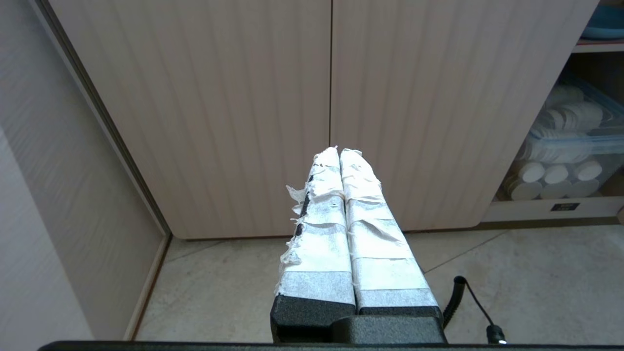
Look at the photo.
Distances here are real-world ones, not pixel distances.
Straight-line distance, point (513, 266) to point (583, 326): 0.182 m.
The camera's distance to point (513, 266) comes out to 0.841 m.
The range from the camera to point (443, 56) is 0.536 m.
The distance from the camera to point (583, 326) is 0.725 m.
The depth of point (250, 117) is 0.607 m.
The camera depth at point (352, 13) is 0.484 m.
